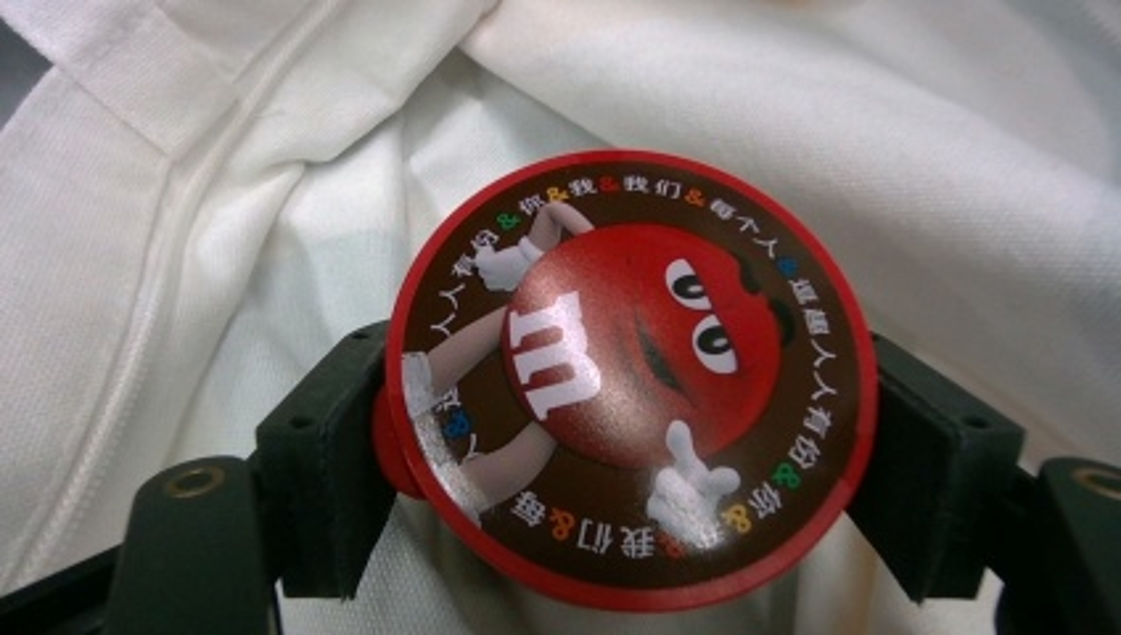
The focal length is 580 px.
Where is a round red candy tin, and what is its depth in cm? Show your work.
Location: (627, 395)
Edge pixels: (386, 359), (873, 402)
Apparent size = √((873 - 386)² + (402 - 359)²) = 489 px
True size ≈ 5.6 cm
Distance = focal length · true size / apparent size = 580 · 5.6 / 489 = 6.6 cm
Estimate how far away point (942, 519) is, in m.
0.07
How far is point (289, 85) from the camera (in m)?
0.15
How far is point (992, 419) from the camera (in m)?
0.07
